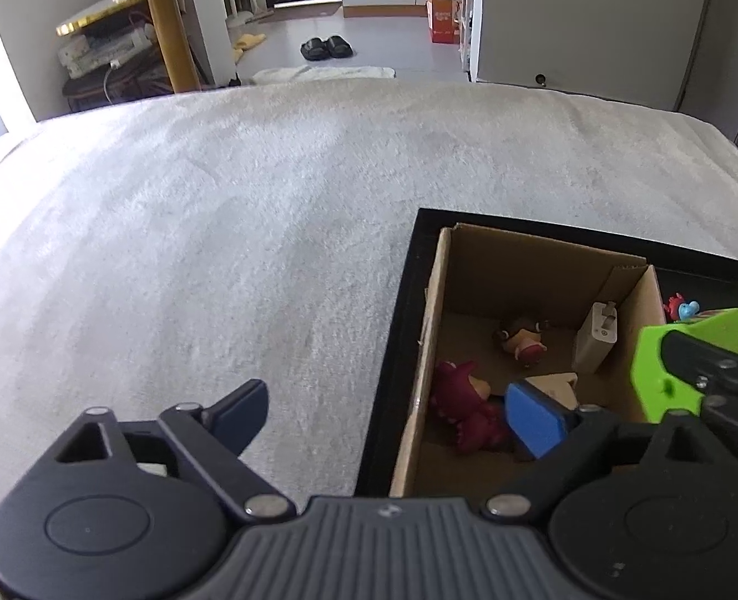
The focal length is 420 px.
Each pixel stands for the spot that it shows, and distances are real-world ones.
The segment joining the spot at (372, 171) and the spot at (456, 276) has a length of 23.4 centimetres.
The spot at (196, 295) lies at a distance from the spot at (320, 110) of about 35.5 centimetres.
distance from the spot at (623, 7) to the spot at (635, 55) is roughly 20.8 centimetres
